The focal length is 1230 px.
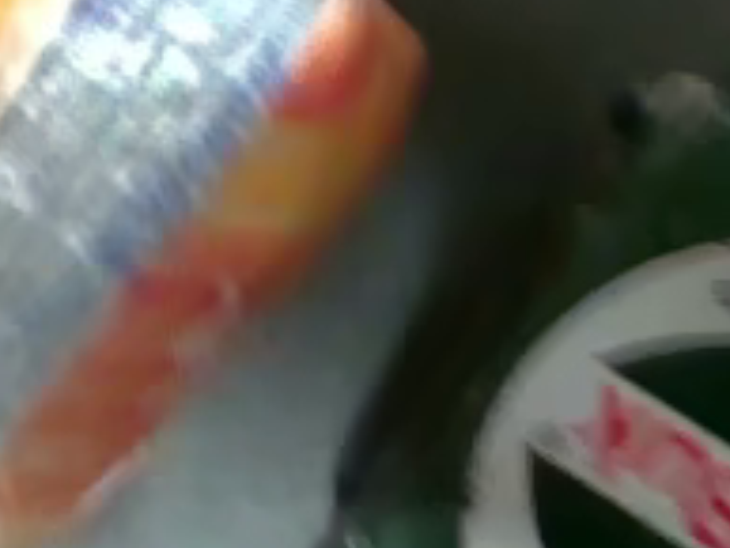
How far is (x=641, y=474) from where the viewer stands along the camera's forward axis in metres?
0.120

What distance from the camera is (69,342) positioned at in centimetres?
9.4

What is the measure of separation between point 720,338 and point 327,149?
0.042 meters

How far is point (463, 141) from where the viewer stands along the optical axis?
140 millimetres

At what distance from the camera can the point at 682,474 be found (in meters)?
0.120

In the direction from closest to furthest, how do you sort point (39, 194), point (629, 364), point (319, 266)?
point (39, 194)
point (629, 364)
point (319, 266)

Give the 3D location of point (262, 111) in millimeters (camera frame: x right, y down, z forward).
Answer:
(-8, -12, 92)

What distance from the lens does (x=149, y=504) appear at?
0.482 feet

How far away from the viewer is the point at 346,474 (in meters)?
0.146

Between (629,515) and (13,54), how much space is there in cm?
6.9

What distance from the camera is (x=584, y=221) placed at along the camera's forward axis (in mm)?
120

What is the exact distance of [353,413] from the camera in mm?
145

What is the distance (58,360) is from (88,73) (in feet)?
0.074

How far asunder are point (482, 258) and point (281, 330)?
0.92 inches

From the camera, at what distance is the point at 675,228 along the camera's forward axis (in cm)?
11.8

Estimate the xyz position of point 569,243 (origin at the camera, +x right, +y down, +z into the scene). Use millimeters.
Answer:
(18, -3, 120)

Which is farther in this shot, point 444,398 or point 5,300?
point 444,398

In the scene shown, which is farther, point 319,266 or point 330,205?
point 319,266

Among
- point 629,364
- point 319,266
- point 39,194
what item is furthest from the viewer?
point 319,266

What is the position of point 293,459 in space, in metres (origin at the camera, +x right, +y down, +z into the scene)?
(-0.009, 0.021, 0.146)

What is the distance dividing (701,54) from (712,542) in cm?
5.0

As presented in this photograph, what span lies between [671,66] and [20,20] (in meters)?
0.075

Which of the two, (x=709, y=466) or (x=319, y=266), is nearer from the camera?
(x=709, y=466)
